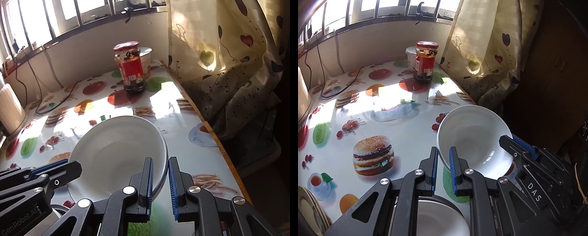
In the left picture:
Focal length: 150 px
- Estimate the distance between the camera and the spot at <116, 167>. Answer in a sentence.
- Its depth is about 6.2 inches.
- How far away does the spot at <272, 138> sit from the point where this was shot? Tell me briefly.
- Somewhere near 19.7 inches.
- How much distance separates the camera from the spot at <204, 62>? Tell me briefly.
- Around 15.6 inches.
